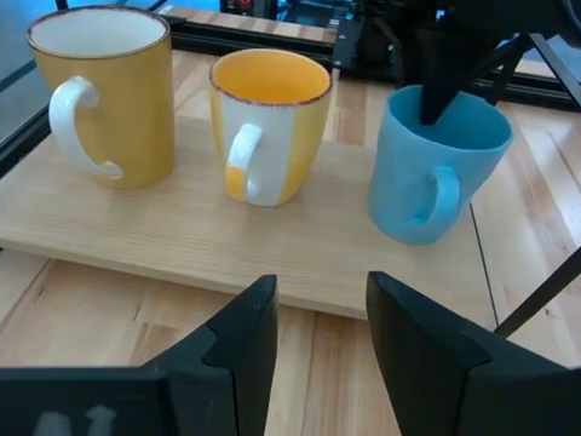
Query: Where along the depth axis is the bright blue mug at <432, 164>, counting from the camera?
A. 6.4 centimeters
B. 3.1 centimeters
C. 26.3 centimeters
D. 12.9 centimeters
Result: C
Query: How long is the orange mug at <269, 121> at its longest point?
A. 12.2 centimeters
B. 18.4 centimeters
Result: A
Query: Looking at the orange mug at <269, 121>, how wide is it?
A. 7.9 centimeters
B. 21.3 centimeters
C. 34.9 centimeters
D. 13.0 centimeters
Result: A
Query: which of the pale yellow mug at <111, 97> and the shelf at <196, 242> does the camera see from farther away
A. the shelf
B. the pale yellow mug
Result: A
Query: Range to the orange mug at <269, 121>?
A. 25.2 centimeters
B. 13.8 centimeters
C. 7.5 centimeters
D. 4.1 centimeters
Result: A
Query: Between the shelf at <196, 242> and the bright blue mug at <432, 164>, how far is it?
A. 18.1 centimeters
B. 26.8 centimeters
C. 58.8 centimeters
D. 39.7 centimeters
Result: A
